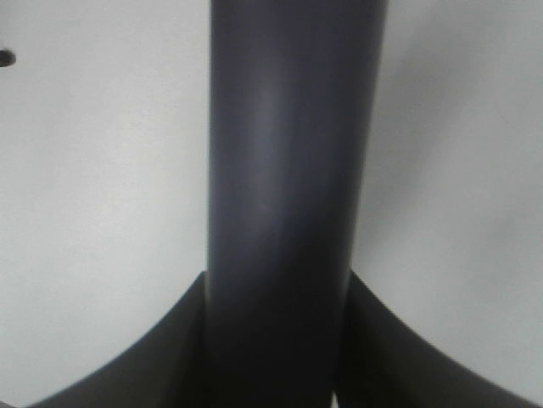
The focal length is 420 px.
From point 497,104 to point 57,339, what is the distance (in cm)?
26.8

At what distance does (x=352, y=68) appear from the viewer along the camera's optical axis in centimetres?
7.8

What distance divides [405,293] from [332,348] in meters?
0.159

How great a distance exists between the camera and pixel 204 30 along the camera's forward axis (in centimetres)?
19.7

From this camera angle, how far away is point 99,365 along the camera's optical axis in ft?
0.827

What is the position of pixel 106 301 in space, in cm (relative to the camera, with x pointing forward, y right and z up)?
(24.0, -9.3, -6.3)

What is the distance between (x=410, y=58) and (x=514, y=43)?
49mm

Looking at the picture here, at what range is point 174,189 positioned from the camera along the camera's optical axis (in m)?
0.220

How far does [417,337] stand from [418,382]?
0.018 meters

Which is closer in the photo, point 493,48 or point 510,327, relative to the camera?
point 493,48

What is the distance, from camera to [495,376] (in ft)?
0.841

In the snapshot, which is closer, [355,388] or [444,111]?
[355,388]

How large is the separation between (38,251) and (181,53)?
0.131 metres

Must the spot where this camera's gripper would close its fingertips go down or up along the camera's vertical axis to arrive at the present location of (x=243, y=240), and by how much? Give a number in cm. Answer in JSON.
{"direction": "up", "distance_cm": 2.1}

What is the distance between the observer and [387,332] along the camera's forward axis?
8.4 centimetres

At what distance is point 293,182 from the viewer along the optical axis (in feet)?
0.261

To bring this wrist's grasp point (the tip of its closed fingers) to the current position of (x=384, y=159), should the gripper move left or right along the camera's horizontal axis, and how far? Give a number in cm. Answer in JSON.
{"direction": "right", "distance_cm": 5.7}

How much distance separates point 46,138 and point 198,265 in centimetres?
10.0

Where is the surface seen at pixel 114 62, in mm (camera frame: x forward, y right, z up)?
(201, -74, 59)

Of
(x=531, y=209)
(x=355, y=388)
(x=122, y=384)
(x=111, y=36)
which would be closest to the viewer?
(x=122, y=384)

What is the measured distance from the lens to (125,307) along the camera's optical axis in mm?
241

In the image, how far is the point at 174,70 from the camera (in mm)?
202

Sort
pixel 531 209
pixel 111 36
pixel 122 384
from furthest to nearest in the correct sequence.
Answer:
pixel 531 209
pixel 111 36
pixel 122 384

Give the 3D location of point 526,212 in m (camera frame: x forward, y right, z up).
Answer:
(0.225, 0.133, -0.012)

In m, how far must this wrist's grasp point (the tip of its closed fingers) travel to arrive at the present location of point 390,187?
0.121

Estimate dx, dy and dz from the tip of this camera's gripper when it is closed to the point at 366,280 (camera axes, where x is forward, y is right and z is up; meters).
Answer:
(0.116, 0.053, -0.019)

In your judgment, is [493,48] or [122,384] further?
[493,48]
